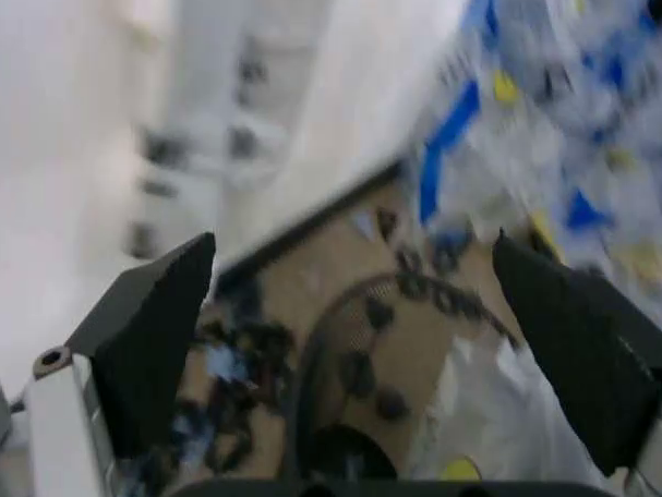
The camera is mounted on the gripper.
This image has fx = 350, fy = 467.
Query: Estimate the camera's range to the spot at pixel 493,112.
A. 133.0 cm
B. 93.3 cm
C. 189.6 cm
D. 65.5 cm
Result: D
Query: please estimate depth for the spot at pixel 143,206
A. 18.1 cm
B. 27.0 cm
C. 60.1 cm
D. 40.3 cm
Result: B
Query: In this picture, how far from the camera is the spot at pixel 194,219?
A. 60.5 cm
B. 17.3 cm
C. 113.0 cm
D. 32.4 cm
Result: D
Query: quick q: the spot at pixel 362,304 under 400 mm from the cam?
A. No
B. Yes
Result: A
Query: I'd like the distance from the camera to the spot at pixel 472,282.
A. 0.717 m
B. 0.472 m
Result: A
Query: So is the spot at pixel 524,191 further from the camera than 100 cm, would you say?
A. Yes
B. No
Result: B
